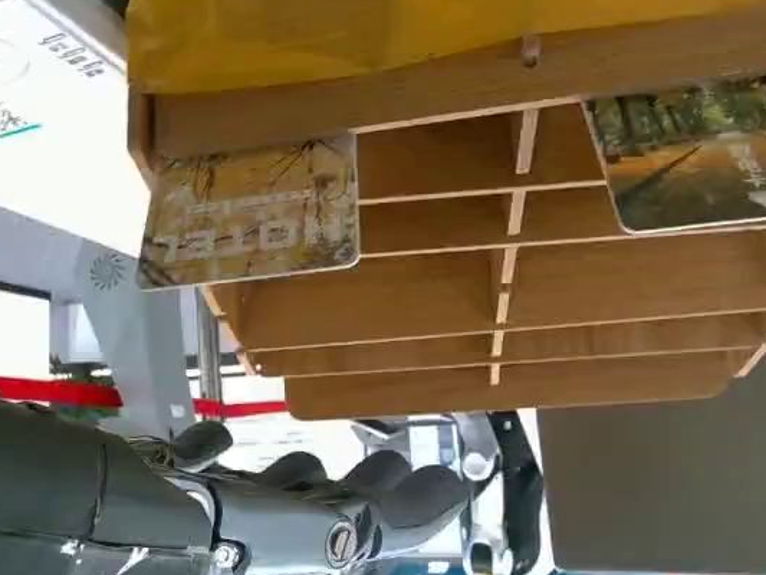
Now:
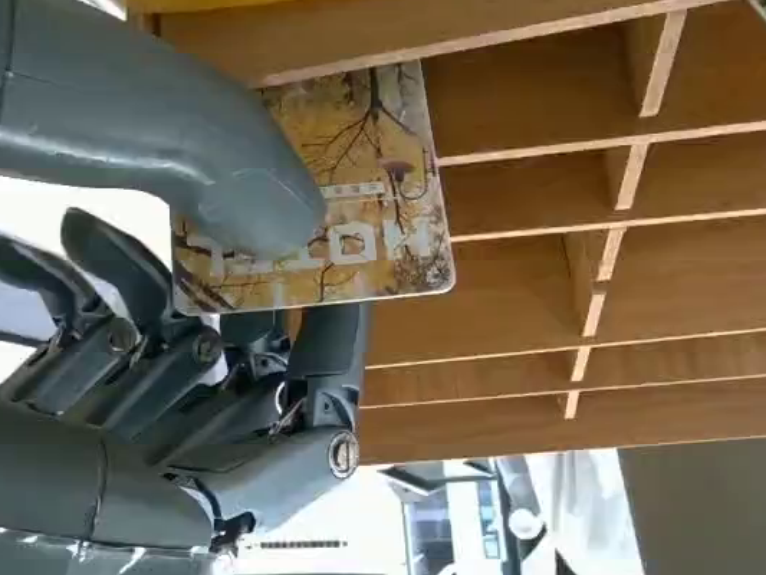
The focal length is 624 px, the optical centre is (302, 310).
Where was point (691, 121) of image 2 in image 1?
[553, 178]
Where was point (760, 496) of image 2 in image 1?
[640, 449]
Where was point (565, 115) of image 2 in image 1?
[459, 167]
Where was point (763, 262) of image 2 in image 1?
[628, 269]
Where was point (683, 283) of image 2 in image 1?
[565, 285]
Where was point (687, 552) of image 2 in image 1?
[578, 494]
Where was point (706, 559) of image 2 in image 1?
[592, 500]
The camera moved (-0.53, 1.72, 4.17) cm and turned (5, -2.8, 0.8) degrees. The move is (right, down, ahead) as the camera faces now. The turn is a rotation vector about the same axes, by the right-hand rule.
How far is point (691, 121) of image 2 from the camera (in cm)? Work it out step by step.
Match in image 1: (553, 178)
Lens distortion: small
With the camera's turn undone = (553, 178) rotated by (-5, 2.8, -0.8) degrees = (584, 228)
Parallax in x = 584 - 691 = -107 px
Pixels from centre = 584 - 302 = 282 px
Depth = (focal length * move right - pixels from centre * move ahead) / parallax = (624 * (-0.53) - 282 * 4.17) / (-107) = (-330.72 - 1175.94) / (-107) = -1506.66 / (-107) = 14.1 cm
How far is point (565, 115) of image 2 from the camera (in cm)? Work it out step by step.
Match in image 1: (459, 167)
Lens distortion: small
With the camera's turn undone = (459, 167) rotated by (-5, 2.8, -0.8) degrees = (487, 219)
Parallax in y = 219 - 115 = 104 px
Pixels from centre = 219 - 310 = -91 px
Depth = (focal length * move down - pixels from centre * move ahead) / parallax = (624 * 1.72 - (-91) * 4.17) / 104 = (1073.28 - (-379.47)) / 104 = 1452.75 / 104 = 14.0 cm
